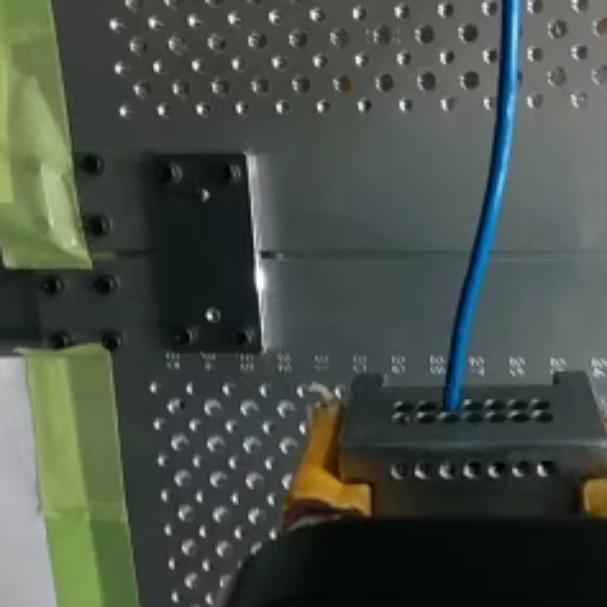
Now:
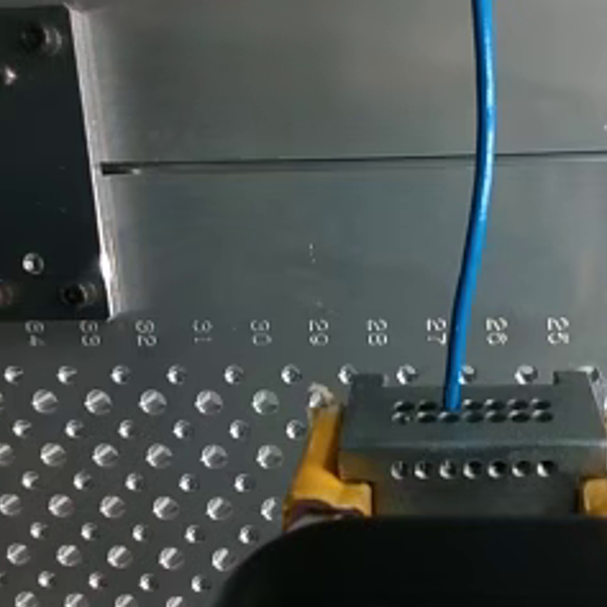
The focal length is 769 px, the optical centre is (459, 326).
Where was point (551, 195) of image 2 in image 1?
[557, 278]
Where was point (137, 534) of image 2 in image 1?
[270, 499]
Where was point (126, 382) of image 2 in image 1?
[269, 395]
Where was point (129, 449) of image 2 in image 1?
[268, 440]
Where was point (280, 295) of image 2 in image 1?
[375, 339]
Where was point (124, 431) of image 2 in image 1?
[265, 428]
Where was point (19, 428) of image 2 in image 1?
[193, 425]
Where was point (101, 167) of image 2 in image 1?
[260, 254]
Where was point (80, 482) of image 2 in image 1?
[233, 463]
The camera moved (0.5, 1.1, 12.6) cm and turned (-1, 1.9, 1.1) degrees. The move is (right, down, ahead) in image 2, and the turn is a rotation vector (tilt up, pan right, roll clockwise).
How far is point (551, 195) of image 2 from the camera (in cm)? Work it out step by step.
Match in image 1: (557, 278)
Lens distortion: small
Corrected for the turn = (557, 278) rotated by (1, -1.9, -1.1) degrees = (530, 263)
Shift in y = 263 - 195 = 68 px
Pixels from centre = 263 - 326 = -63 px
Depth = (focal length * move down - pixels from centre * move ahead) / shift = (769 * 1.1 - (-63) * 12.6) / 68 = (845.9 - (-793.8)) / 68 = 1639.7 / 68 = 24.1 cm
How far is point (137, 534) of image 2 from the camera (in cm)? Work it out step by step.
Match in image 1: (270, 499)
Lens distortion: small
Corrected for the turn = (270, 499) rotated by (1, -1.9, -1.1) degrees = (247, 490)
Shift in x = 247 - 137 = 110 px
Pixels from centre = 247 - 459 = -212 px
Depth = (focal length * move right - pixels from centre * move ahead) / shift = (769 * 0.5 - (-212) * 12.6) / 110 = (384.5 - (-2671.2)) / 110 = 3055.7 / 110 = 27.8 cm
